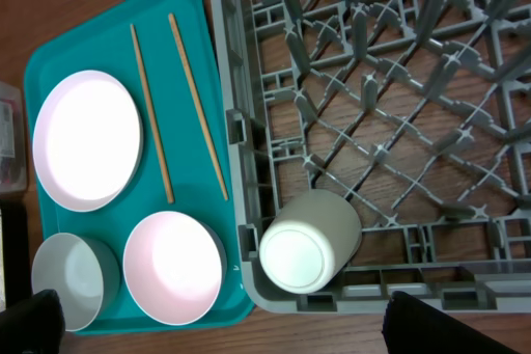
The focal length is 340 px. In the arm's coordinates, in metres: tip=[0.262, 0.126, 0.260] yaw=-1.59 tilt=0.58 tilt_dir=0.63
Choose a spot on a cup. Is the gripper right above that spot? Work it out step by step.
Cup: at (308, 244)
Spot straight below the gripper: (302, 240)
Offset right in the picture ≈ 0.004 m
Offset up in the picture ≈ -0.002 m
Picture right, in the arm's axes = (cos(yaw), sin(yaw)) = (cos(-1.59), sin(-1.59)) = (-0.019, -1.000)
Picture up, in the arm's axes = (-sin(yaw), cos(yaw)) = (1.000, -0.019)
Move = offset right × picture right + offset up × picture up = 0.004 × (-0.019, -1.000) + (-0.002) × (1.000, -0.019) = (-0.002, -0.004) m
Target = tip + move = (0.262, 0.126) + (-0.002, -0.004) = (0.260, 0.122) m
Distance to move = √((-0.002)² + (-0.004)²) = 0.004 m
Lined up (within 0.02 m)? 0.004 < 0.02, so yes
